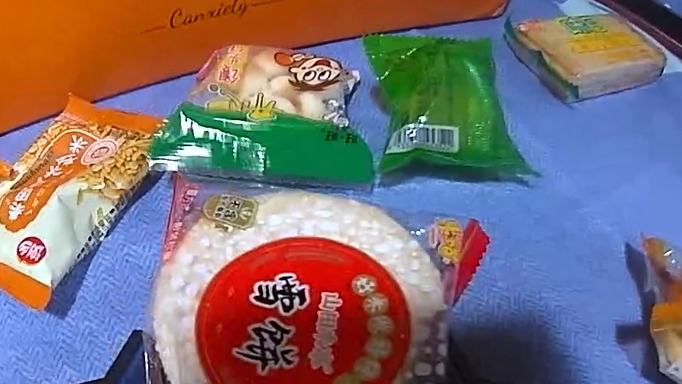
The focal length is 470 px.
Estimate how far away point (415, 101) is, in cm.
15.0
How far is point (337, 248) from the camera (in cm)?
11.8
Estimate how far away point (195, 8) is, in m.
0.18
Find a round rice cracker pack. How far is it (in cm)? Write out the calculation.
Location: (302, 330)
Opposite edges: (153, 299), (446, 351)
Size in pixels = √((446 - 153)² + (351 - 299)²) = 298 px
True size ≈ 7.2 cm
Distance from the camera = focal length × true size / size in pixels = 470 × 7.2 / 298 = 11.4 cm
